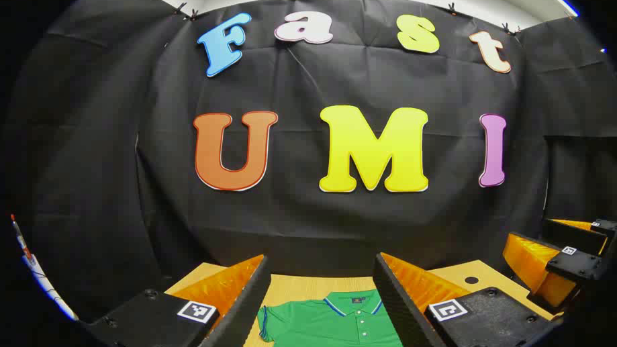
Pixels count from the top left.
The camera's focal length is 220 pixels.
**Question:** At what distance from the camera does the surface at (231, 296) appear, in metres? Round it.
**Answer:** 0.09 metres

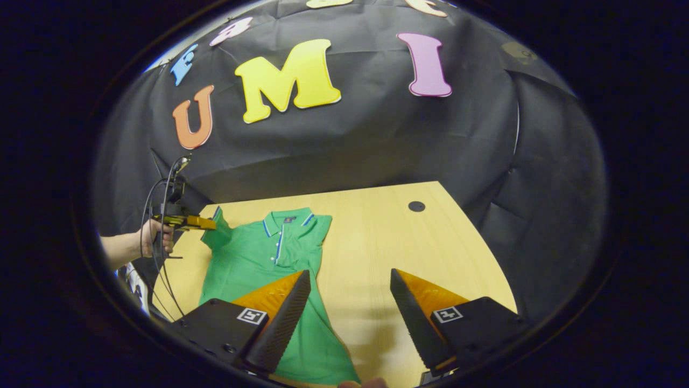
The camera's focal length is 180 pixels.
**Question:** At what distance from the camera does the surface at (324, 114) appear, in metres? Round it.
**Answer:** 0.47 metres

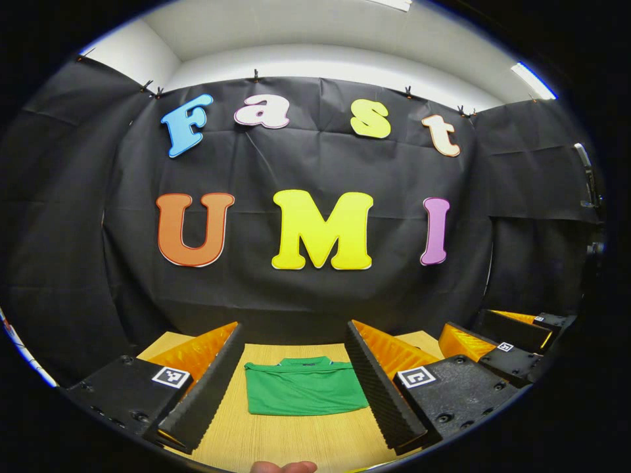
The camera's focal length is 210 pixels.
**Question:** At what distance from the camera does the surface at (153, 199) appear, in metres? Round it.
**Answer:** 0.63 metres

